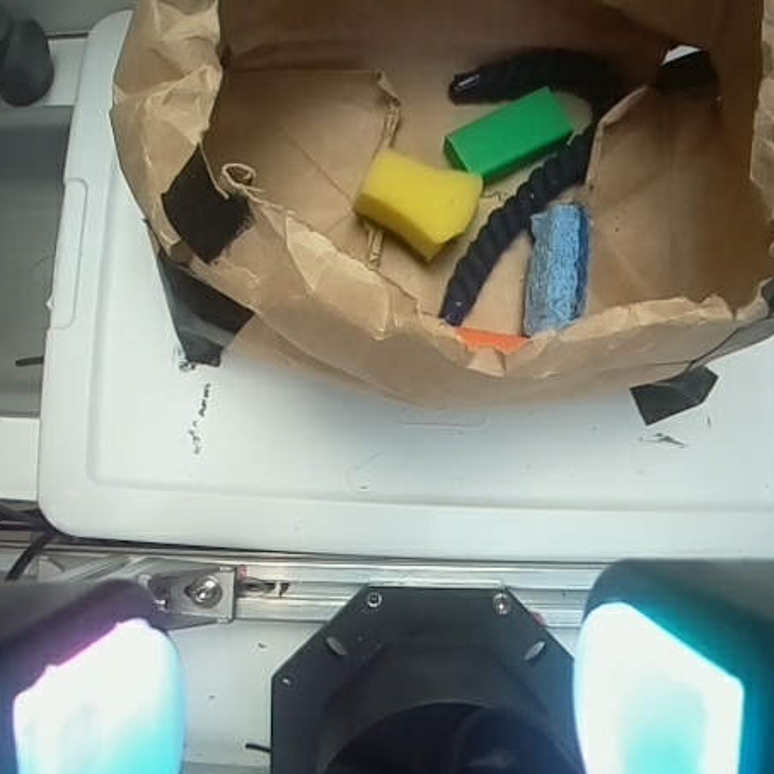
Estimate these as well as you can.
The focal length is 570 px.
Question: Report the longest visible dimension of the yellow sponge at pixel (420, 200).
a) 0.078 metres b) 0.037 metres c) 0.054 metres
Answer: c

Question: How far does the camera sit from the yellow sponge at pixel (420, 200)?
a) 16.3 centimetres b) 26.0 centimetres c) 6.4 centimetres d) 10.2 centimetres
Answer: b

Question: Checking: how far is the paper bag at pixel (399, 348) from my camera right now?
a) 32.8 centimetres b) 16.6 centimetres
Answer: b

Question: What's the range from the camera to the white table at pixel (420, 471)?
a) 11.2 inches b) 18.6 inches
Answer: a

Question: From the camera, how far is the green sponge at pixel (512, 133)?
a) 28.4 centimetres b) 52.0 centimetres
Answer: a

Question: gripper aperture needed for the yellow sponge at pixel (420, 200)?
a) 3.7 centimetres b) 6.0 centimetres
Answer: a

